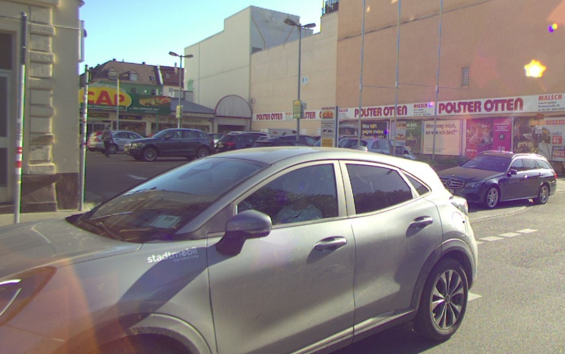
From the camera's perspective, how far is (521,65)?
2800 centimetres

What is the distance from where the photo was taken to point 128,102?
52.5m

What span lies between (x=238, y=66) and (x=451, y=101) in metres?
39.5

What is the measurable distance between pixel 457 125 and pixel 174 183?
31.9m

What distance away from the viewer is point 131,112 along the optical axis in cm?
5549

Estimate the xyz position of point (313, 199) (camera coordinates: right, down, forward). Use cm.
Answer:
(24, 16, 352)

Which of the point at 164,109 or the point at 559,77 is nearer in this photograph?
the point at 559,77

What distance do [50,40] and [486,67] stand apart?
28005 millimetres

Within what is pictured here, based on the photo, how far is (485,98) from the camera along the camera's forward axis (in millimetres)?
30408

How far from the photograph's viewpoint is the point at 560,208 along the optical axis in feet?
38.4

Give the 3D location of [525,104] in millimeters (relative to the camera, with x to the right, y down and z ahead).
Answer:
(15284, -4368, 27913)

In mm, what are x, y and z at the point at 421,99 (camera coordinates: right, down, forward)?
(10985, -5882, 35727)

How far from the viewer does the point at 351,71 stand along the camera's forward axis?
43677mm

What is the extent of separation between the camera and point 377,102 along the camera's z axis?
4049 cm

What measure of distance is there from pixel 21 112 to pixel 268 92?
5073cm

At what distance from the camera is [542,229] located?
8.64 metres

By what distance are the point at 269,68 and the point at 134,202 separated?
57.2 m

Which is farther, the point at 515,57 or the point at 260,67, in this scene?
the point at 260,67

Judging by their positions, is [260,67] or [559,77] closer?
[559,77]

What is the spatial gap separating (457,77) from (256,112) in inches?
1345

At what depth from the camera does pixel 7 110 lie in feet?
31.2

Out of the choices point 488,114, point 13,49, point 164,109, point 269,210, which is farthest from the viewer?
point 164,109

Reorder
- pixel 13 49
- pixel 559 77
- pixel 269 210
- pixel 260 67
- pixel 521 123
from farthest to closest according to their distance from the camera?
1. pixel 260 67
2. pixel 521 123
3. pixel 559 77
4. pixel 13 49
5. pixel 269 210
